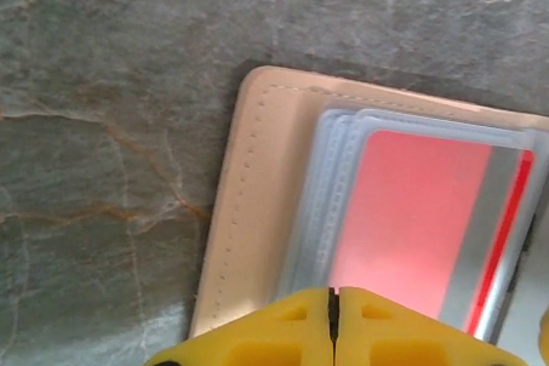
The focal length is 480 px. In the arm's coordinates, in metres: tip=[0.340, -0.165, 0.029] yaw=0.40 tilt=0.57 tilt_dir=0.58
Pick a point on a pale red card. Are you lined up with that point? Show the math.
Pale red card: at (415, 189)
Spot straight below the gripper: (306, 282)
Gap right in the picture ≈ 0.030 m
Gap up in the picture ≈ 0.014 m
Picture right, in the arm's axes = (cos(yaw), sin(yaw)) = (cos(0.40), sin(0.40)) = (0.921, 0.389)
Picture up, in the arm's axes = (-sin(yaw), cos(yaw)) = (-0.389, 0.921)
Move = gap right * picture right + gap up * picture up = 0.030 * (0.921, 0.389) + 0.014 * (-0.389, 0.921) = (0.022, 0.025) m
Target = tip + move = (0.340, -0.165) + (0.022, 0.025) = (0.362, -0.140) m
Distance to move = sqrt(0.022^2 + 0.025^2) = 0.033 m
Lined up (within 0.02 m)? 0.033 >= 0.02, so no
